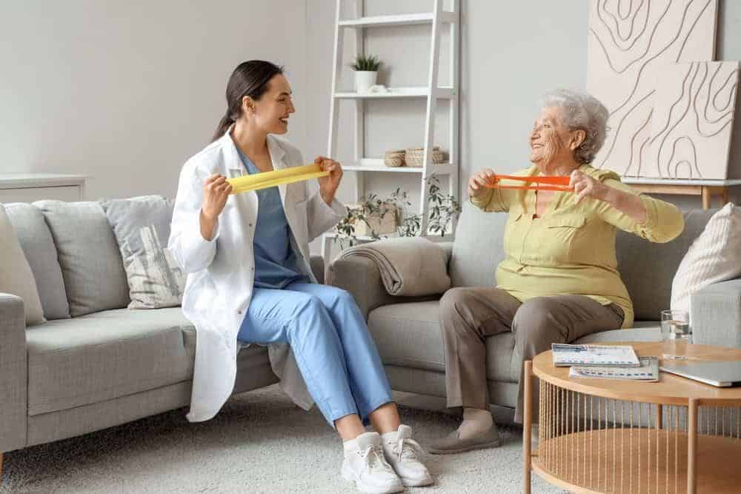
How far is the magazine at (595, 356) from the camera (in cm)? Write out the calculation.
Endpoints: (552, 356), (638, 356)
Actual span ~ 21.0 cm
Span in the image = 638 - 552 = 86 px
Focal length ~ 1010 px
Depth = focal length * actual span / span in the image = 1010 * 21.0 / 86 = 246.6 cm
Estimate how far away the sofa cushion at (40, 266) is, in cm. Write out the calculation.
Endpoints: (21, 202), (63, 318)
Actual span ~ 41.1 cm
Span in the image = sqrt((63 - 21)**2 + (318 - 202)**2) = 123 px
Depth = focal length * actual span / span in the image = 1010 * 41.1 / 123 = 337.5 cm
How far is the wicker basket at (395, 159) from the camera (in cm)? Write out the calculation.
Endpoints: (383, 158), (405, 158)
Actual span ~ 12.0 cm
Span in the image = 405 - 383 = 22 px
Depth = focal length * actual span / span in the image = 1010 * 12.0 / 22 = 550.9 cm
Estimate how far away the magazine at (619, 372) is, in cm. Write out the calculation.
Endpoints: (569, 368), (659, 368)
Actual span ~ 20.8 cm
Span in the image = 659 - 569 = 90 px
Depth = focal length * actual span / span in the image = 1010 * 20.8 / 90 = 233.4 cm
